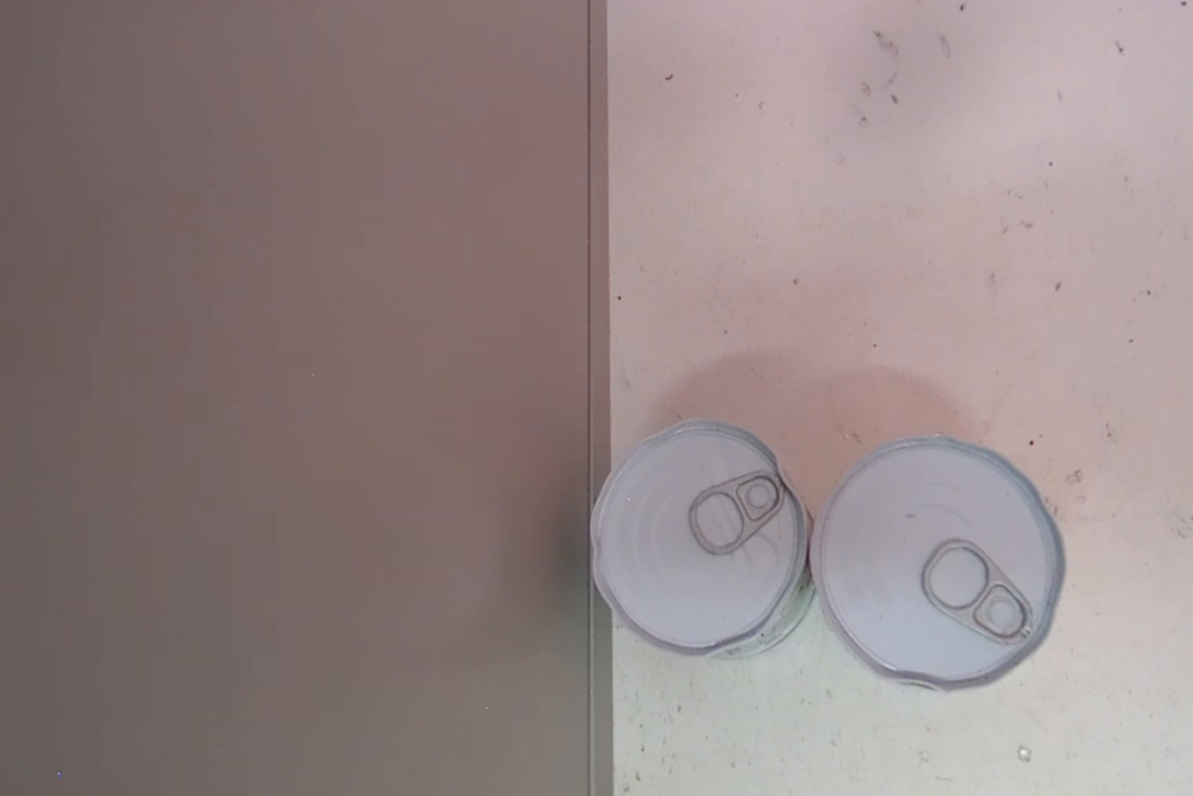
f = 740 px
width of the white-lidded can located at 698,512 in scene: 0.074m.
viewer distance to the white-lidded can located at 698,512: 0.250m.
